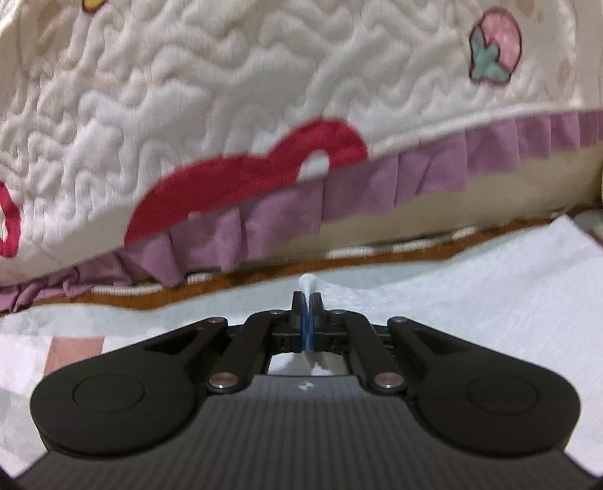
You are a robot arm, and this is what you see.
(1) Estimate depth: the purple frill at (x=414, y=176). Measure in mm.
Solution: Estimated at 205 mm.
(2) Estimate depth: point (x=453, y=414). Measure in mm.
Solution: Estimated at 45 mm.
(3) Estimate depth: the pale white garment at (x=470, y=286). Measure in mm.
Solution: Estimated at 211 mm.
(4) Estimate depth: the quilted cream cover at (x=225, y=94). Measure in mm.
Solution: Estimated at 149 mm.
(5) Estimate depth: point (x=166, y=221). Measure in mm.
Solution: Estimated at 191 mm.
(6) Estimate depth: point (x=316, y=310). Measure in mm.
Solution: Estimated at 121 mm.
